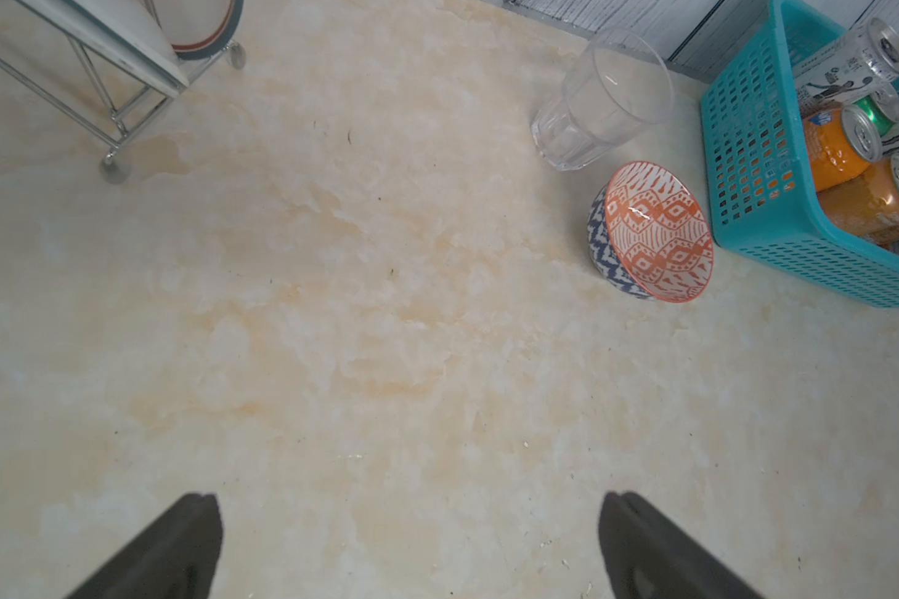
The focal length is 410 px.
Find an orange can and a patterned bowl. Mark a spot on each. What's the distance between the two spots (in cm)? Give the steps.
Orange can: at (842, 133), depth: about 38.1 cm
Patterned bowl: at (649, 226), depth: about 37.2 cm
Gap across the image: about 20.1 cm
Depth gap = 38.1 - 37.2 = 0.9 cm
Total distance = sqrt(gap across the image^2 + depth gap^2) = sqrt(20.1^2 + 0.9^2) = 20.1 cm
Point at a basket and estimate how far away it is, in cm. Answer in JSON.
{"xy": [768, 218], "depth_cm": 37.9}
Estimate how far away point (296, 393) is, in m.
0.26
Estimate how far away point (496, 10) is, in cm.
42.1
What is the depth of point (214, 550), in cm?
9.1
